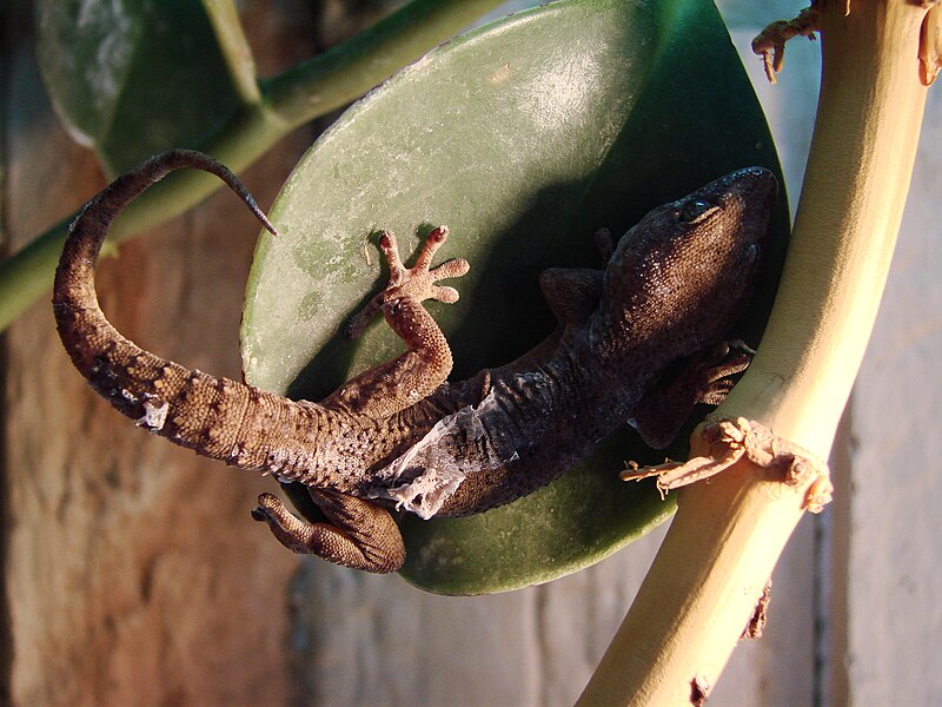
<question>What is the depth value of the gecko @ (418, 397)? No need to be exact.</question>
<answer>The gecko @ (418, 397) sits about 6 in away.</answer>
